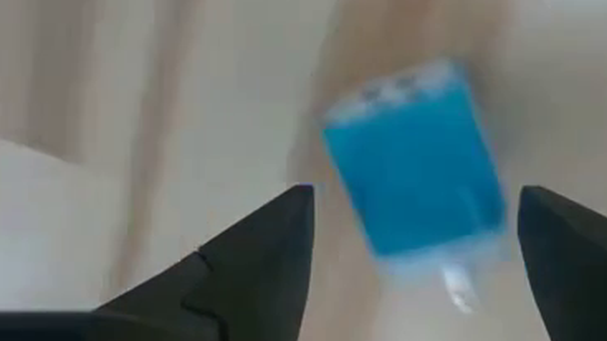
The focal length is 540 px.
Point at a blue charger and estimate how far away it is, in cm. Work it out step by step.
Position in the image: (415, 161)
Edges: (358, 215), (497, 173)
Span in pixels = sqrt((497 - 358)^2 + (215 - 173)^2) = 145 px
Real span ≈ 3.1 cm
Distance = focal length * real span / span in pixels = 540 * 3.1 / 145 = 11.5 cm
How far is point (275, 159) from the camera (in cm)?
15.0
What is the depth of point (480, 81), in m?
0.137
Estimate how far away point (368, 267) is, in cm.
15.7
